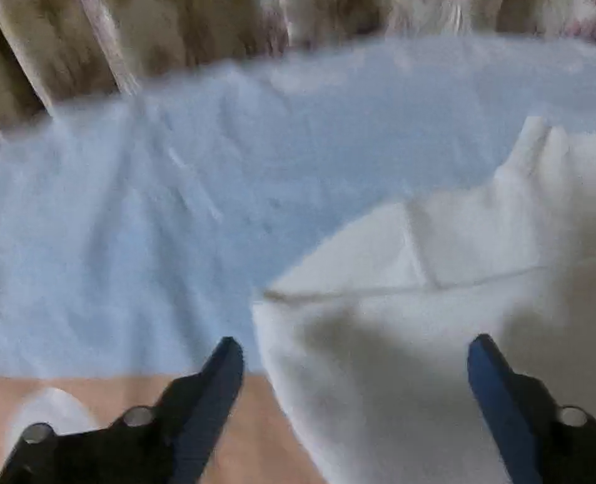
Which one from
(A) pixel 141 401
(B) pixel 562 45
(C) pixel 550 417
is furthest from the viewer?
(B) pixel 562 45

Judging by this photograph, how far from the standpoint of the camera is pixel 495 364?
0.288ft

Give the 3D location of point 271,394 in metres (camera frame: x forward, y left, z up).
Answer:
(0.154, 0.013, -0.064)

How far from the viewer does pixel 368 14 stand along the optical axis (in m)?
0.49

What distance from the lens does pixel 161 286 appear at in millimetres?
189

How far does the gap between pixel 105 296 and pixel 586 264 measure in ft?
0.82

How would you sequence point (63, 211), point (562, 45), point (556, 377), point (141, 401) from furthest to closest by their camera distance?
1. point (562, 45)
2. point (63, 211)
3. point (141, 401)
4. point (556, 377)

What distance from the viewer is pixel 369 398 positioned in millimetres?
134

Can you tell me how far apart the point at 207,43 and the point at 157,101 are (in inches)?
10.77

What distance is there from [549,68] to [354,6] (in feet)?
1.04

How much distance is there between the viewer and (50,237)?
0.22m

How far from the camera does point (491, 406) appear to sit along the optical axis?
0.279 ft

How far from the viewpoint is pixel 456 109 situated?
0.23 metres

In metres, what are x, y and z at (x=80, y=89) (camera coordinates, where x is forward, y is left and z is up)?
(0.477, 0.333, 0.222)

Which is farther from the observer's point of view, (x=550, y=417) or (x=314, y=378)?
(x=314, y=378)

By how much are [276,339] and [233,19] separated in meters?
0.50

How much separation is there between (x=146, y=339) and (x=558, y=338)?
0.19 metres

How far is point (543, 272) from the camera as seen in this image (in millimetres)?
154

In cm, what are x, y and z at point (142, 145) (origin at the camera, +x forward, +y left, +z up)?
(24.6, 10.9, 6.5)

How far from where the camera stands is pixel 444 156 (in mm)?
207

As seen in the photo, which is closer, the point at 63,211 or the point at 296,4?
the point at 63,211

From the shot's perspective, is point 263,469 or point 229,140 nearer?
point 263,469
